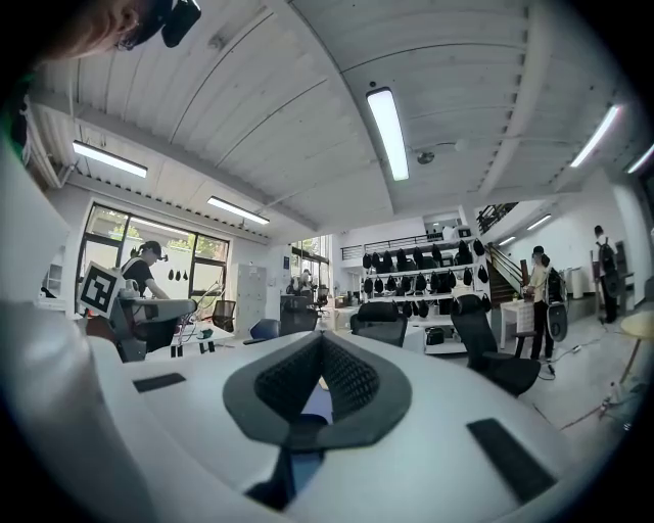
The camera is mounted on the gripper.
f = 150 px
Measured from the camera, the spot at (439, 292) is 7.0 ft away.
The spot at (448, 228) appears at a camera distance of 20.7 ft.
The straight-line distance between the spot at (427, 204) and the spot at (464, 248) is 4.1 ft.
